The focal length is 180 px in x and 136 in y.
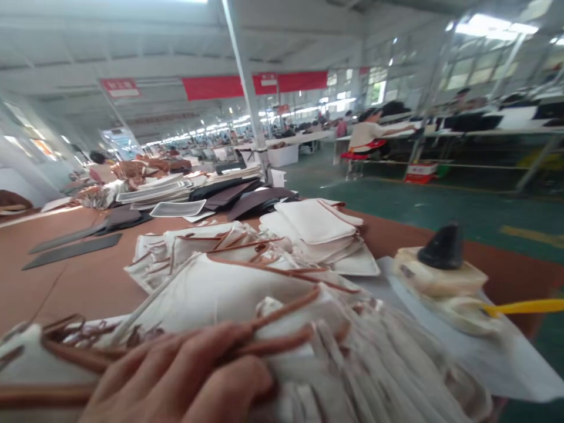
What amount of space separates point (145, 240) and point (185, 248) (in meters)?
0.22

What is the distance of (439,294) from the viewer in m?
0.42

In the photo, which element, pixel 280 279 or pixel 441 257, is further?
pixel 441 257

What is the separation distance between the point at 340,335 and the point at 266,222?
0.56m

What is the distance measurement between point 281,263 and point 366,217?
27.77 inches

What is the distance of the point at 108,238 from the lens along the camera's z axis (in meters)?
0.89

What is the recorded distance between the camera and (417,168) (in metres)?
3.08

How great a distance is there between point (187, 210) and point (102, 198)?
1.02 metres

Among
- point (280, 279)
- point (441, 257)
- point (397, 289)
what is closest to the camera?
point (280, 279)

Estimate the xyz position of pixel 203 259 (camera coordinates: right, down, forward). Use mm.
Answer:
(-128, 104, 279)

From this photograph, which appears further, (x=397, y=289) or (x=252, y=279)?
(x=397, y=289)

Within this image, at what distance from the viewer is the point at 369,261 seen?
1.871 ft

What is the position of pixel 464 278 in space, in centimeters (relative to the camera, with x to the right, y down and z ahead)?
(35.3, 17.8, 42.6)

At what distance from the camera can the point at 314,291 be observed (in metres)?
0.18

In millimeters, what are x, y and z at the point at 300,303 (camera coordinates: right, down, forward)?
(14, 108, 166)

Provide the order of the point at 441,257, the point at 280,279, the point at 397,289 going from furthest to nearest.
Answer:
1. the point at 397,289
2. the point at 441,257
3. the point at 280,279

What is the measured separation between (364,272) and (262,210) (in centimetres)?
60.5

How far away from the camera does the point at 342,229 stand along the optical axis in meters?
0.60

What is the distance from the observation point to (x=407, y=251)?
0.51 metres

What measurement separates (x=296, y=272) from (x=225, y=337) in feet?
0.46

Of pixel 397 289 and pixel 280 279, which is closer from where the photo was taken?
pixel 280 279

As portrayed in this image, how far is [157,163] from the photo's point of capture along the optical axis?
1554mm

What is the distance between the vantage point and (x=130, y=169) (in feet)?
4.57
